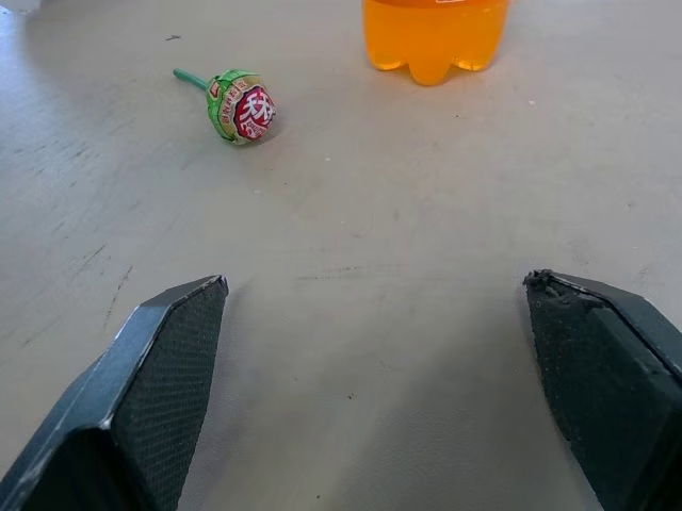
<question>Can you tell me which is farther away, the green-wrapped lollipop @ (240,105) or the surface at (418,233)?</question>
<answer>The more distant is the green-wrapped lollipop @ (240,105).</answer>
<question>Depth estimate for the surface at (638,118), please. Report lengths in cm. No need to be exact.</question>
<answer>Maybe 15 centimeters.</answer>
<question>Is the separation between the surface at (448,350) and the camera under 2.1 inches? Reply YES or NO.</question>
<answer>NO</answer>
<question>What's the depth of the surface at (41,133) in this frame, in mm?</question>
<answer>It's about 186 millimeters away.</answer>
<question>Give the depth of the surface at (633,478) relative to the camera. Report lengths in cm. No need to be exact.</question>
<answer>Close to 6 centimeters.</answer>
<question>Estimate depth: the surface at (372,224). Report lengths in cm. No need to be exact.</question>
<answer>Its depth is about 13 centimeters.</answer>
